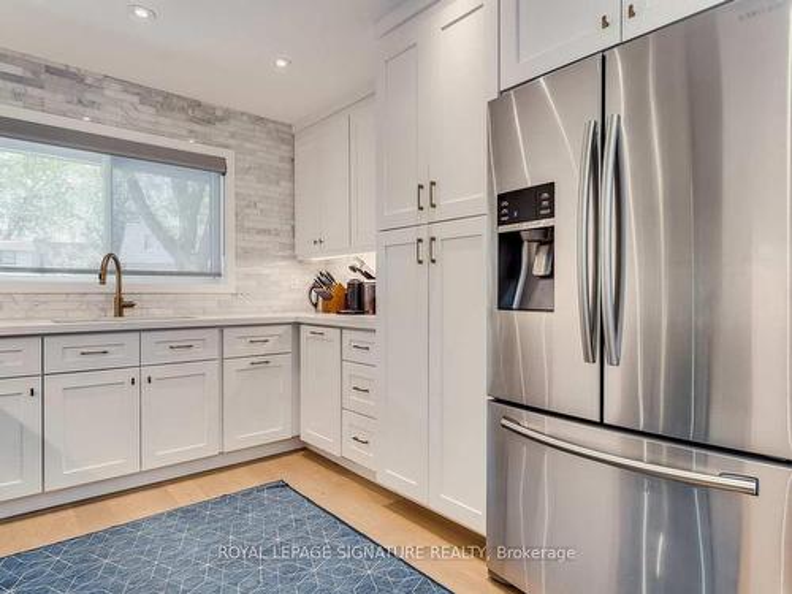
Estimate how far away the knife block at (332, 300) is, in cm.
356.6
